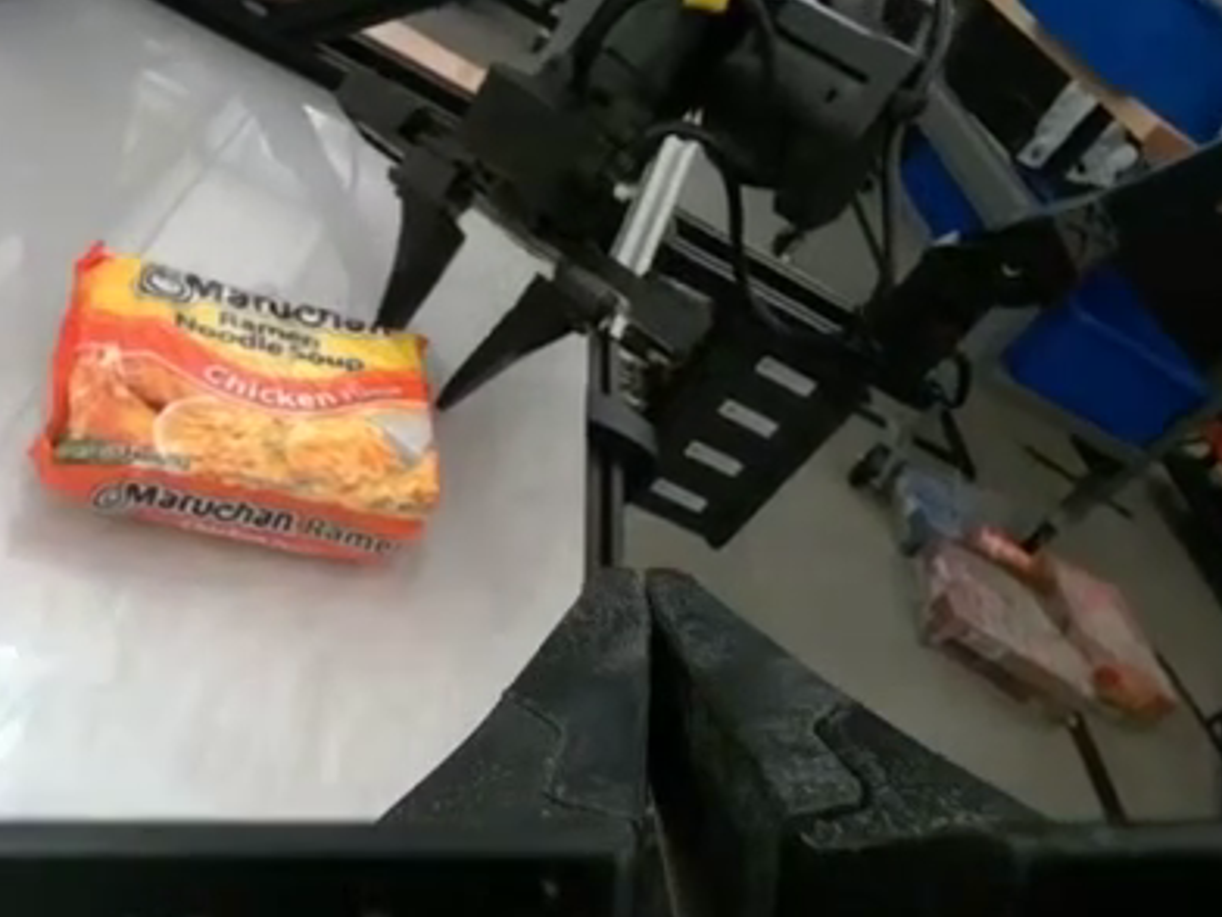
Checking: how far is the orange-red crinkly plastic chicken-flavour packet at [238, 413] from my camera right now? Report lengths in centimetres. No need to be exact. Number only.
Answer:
33
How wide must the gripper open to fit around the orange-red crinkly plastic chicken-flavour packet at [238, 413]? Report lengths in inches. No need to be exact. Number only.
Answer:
5
